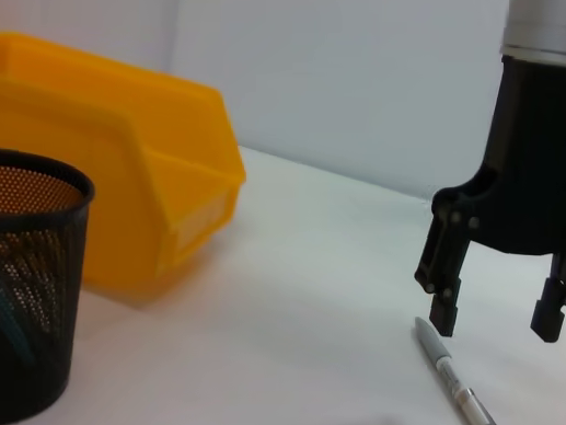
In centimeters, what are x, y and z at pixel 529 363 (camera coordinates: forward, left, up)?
(45.7, -16.9, -10.3)

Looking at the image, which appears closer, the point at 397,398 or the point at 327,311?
the point at 397,398

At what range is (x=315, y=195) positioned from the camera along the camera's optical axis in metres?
0.704

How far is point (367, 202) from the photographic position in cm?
71.7

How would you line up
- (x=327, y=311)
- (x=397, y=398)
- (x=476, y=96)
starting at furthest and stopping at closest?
(x=476, y=96) → (x=327, y=311) → (x=397, y=398)

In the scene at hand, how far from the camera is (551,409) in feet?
1.341

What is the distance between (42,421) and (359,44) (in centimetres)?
57.8

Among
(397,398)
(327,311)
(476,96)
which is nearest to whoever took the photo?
(397,398)

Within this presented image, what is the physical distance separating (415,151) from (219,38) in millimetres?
275

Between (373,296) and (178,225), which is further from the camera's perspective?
(373,296)

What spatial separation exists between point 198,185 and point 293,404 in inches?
8.24

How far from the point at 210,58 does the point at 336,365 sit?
53.0 centimetres

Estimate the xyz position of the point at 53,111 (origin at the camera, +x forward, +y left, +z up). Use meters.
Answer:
(0.395, 0.134, 0.059)

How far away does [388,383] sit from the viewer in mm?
396

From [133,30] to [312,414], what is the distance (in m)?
0.535

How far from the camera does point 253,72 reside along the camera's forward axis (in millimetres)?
820

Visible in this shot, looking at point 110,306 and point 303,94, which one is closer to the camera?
point 110,306

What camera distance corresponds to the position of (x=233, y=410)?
1.130 feet

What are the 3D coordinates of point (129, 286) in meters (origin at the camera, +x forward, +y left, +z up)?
(0.434, 0.099, -0.048)

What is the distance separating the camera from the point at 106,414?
32.2 centimetres

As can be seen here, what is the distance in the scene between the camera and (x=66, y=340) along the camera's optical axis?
0.319 m

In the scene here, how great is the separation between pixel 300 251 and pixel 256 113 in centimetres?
32.3

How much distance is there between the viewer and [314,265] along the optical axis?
21.03 inches
